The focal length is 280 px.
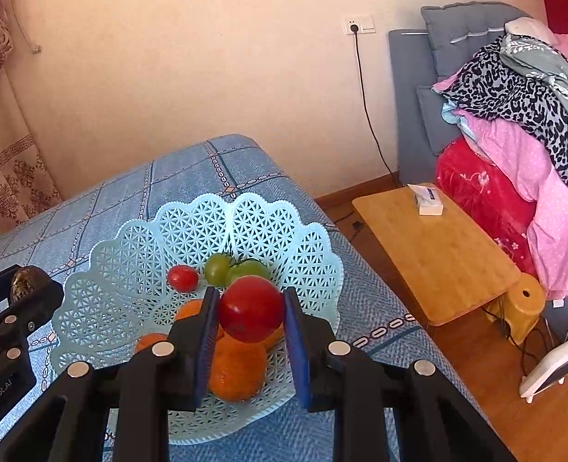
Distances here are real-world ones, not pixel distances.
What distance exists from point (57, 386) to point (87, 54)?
123.6cm

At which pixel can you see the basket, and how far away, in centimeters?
[158,246], 25.3 centimeters

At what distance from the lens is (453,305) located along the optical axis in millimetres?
627

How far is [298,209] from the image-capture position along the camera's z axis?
1.027ft

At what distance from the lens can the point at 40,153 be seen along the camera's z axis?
0.868 metres

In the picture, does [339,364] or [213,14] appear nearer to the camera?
[339,364]

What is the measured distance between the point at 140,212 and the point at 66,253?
0.461 ft

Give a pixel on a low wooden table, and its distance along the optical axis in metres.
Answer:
[435,254], 0.776 metres

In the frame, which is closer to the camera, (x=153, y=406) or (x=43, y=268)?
(x=153, y=406)

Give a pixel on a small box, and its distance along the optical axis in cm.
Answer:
[429,200], 91.0 cm

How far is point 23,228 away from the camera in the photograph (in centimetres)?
44.7

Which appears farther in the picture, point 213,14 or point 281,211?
point 213,14

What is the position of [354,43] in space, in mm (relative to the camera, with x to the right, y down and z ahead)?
(356, -863, 1078)

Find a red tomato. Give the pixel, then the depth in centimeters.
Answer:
(250, 308), 11.0 centimeters

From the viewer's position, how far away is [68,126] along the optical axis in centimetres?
87.3

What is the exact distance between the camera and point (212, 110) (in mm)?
1074

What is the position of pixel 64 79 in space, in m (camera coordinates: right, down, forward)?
(-0.865, -0.620, 0.760)

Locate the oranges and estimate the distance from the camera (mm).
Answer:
[238,367], 134 mm

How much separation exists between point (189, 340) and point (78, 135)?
125.3 centimetres

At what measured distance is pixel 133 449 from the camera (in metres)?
0.038

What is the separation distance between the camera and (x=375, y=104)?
1289 mm

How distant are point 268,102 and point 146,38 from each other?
23.17 inches
